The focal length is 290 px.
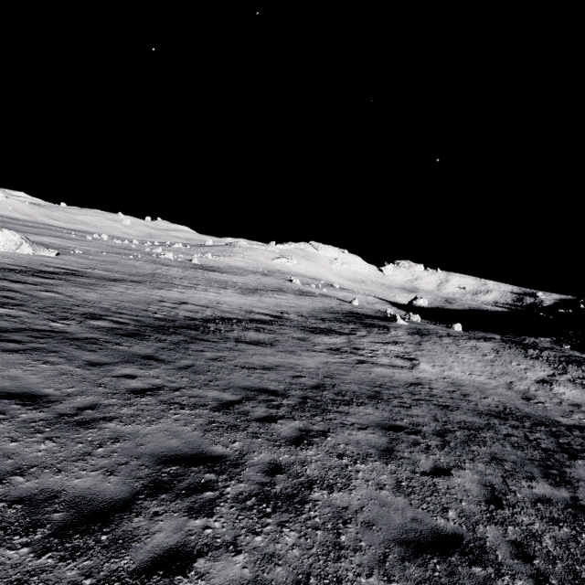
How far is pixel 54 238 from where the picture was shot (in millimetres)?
52719

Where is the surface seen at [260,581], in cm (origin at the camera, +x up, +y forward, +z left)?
(-326, 330, 36)

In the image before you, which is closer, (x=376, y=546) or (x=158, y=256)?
(x=376, y=546)

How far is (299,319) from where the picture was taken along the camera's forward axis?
27188mm

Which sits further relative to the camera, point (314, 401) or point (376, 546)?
point (314, 401)

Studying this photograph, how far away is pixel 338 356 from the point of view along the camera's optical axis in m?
17.0

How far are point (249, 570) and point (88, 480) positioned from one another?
263 centimetres

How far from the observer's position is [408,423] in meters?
9.05

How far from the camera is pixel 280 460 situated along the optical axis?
5.73 m

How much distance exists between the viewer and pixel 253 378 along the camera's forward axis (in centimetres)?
1020

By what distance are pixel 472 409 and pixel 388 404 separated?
14.2 feet

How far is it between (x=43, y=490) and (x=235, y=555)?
8.86 feet

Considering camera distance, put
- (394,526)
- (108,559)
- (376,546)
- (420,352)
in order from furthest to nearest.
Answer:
1. (420,352)
2. (394,526)
3. (376,546)
4. (108,559)

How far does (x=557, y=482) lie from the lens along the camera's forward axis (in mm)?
7215

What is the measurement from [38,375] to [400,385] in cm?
1311

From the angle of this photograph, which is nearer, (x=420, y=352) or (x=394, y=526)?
(x=394, y=526)

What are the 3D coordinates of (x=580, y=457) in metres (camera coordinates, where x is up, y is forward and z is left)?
(-5.18, 9.18, -9.05)

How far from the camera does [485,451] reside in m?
8.19

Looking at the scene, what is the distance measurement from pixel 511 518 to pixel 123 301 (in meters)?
20.9

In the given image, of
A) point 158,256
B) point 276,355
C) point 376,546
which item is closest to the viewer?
point 376,546

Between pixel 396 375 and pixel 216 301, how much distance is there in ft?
58.7

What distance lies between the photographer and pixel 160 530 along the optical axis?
3668 mm

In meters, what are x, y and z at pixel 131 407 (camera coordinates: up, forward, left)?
(-2.57, 6.55, 3.61)
